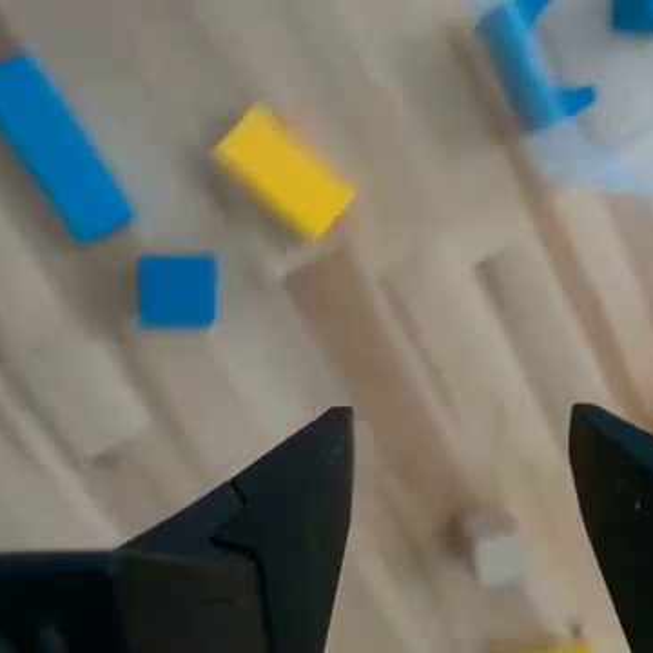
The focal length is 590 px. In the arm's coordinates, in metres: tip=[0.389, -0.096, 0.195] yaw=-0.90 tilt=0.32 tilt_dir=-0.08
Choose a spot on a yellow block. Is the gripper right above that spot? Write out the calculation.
Yellow block: pixel (283, 173)
Where the gripper would land: (349, 316)
Offset right in the image: about -0.032 m
Offset up in the image: about 0.070 m
Image right, in the arm's axes = (cos(yaw), sin(yaw)) = (cos(-0.90), sin(-0.90)) = (0.622, -0.783)
Image up, in the arm's axes = (-sin(yaw), cos(yaw)) = (0.783, 0.622)
Move = offset right * image right + offset up * image up = -0.032 * (0.622, -0.783) + 0.070 * (0.783, 0.622) = (0.035, 0.069) m
Goal = tip + move = (0.389, -0.096) + (0.035, 0.069) = (0.424, -0.027) m
Distance to move = sqrt(0.035^2 + 0.069^2) = 0.077 m
Lined up (within 0.02 m)? 0.077 >= 0.02, so no
